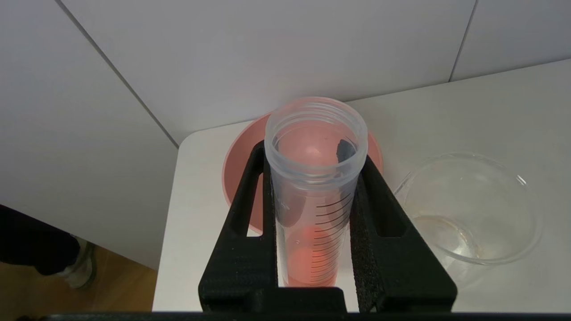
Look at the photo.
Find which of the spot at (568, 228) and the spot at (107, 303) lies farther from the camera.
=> spot at (107, 303)
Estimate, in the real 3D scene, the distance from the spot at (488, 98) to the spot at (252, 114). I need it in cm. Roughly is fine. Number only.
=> 30
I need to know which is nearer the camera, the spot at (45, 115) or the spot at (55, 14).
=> spot at (55, 14)
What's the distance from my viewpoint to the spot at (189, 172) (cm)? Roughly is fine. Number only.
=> 39
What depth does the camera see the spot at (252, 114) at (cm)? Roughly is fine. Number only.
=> 41
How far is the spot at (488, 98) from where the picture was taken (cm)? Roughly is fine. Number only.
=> 36
